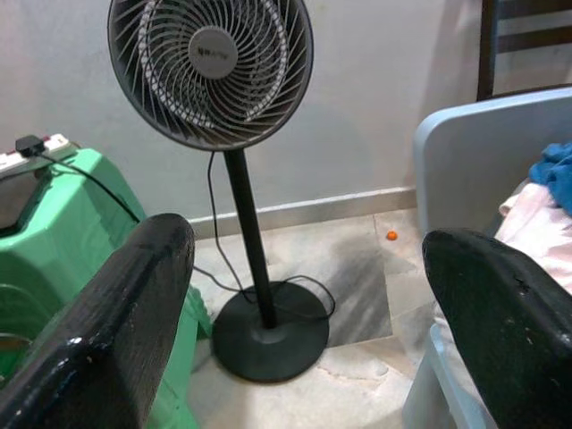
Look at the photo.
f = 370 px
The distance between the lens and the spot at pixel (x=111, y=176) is 0.60 m.
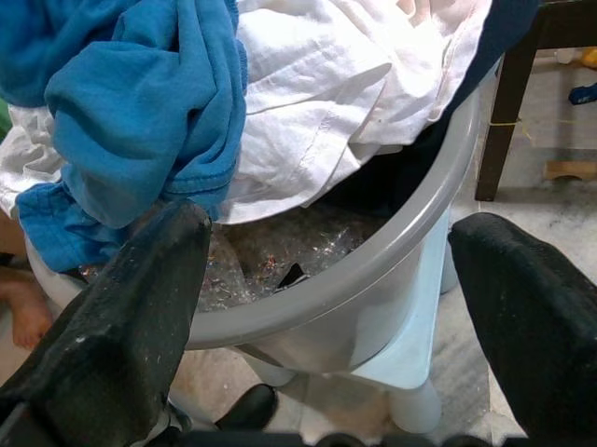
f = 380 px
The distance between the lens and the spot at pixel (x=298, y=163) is 0.18 m.
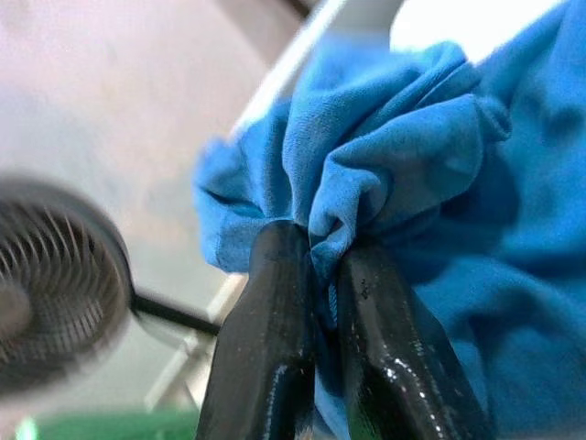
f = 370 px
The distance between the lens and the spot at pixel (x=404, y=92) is 0.09 m.
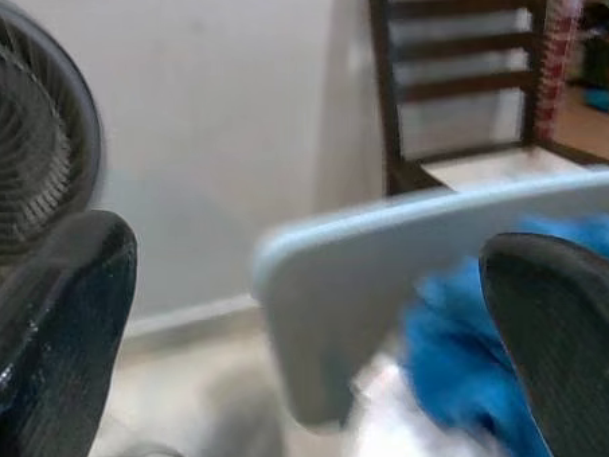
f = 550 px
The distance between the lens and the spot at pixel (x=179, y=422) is 1.03 m.
